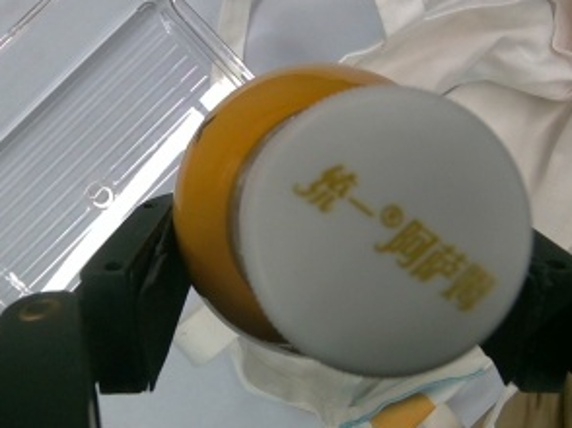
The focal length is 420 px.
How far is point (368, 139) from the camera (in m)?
0.05
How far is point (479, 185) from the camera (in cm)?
5.4
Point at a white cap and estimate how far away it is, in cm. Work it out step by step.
Pixel: (384, 228)
Edges: (257, 298), (512, 164)
Span in the image = sqrt((512 - 257)^2 + (298 - 164)^2) = 288 px
Physical span ≈ 3.7 cm
Depth = focal length * physical span / span in the image = 420 * 3.7 / 288 = 5.4 cm
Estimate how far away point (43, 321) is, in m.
0.06
